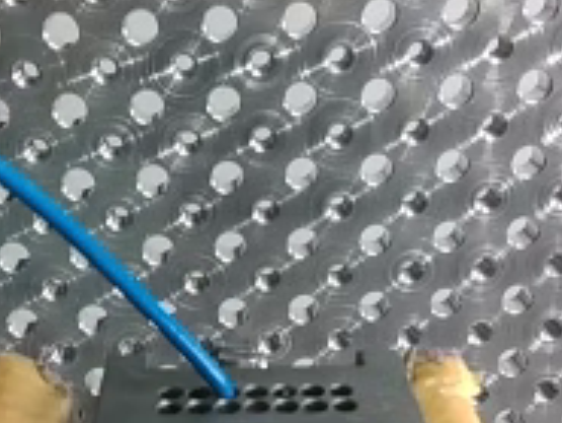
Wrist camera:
Question: dist pixel x=253, y=47 to pixel x=472, y=284? (Unit: meters) Tell me briefly.
Answer: My estimate is 0.095 m.

Question: Could you estimate how far pixel x=363, y=336 is from the camera? (Unit: meters) Tell me briefly.
Answer: The camera is 0.277 m from pixel x=363, y=336.

Question: depth of pixel x=192, y=187
(Unit: meters) Tell me briefly.
Answer: 0.258 m.

